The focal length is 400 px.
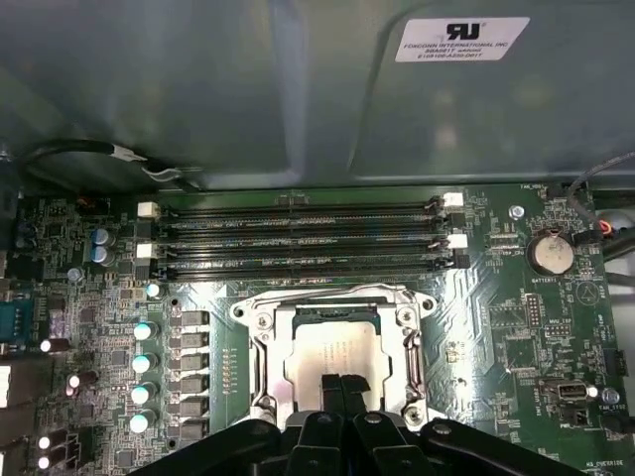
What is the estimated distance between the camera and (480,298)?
19.9 centimetres

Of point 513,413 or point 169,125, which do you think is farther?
point 513,413

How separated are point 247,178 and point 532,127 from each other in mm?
130

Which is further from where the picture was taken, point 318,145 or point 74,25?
point 318,145

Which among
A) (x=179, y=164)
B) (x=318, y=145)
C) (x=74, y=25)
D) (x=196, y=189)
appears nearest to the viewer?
(x=74, y=25)

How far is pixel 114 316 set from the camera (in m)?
0.193

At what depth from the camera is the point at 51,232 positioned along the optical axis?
0.654 feet

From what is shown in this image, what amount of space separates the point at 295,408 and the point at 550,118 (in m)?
0.160

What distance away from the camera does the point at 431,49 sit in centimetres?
10.5

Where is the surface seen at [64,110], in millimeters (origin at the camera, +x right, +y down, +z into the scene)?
(-85, -45, 132)

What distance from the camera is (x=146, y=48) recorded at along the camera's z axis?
0.337 ft

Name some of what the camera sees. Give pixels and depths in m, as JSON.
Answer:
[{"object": "cpu cover", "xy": [263, 342], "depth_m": 0.190}, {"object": "coin battery", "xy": [548, 253], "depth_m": 0.198}]

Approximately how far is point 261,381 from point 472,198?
142mm

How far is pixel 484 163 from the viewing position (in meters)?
0.187

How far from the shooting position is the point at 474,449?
10.0cm

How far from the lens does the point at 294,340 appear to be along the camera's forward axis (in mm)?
187

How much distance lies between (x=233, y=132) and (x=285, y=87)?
39mm

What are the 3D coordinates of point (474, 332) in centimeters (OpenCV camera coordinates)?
(8.0, 4.5, 19.6)
